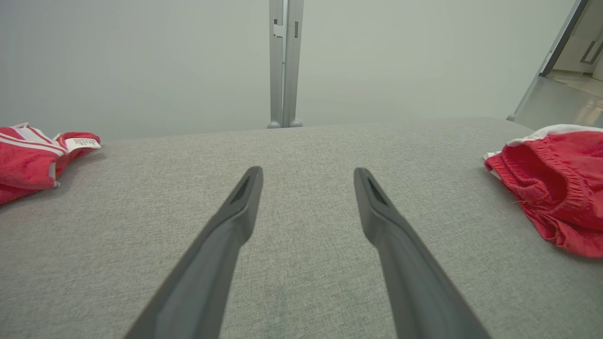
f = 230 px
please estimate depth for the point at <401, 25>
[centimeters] 61.4 cm
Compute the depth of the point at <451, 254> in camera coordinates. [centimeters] 19.1 cm
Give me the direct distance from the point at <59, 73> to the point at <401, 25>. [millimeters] 834 mm
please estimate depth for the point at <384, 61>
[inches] 26.0 in
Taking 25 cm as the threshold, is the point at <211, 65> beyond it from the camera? yes
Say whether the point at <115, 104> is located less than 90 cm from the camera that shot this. yes
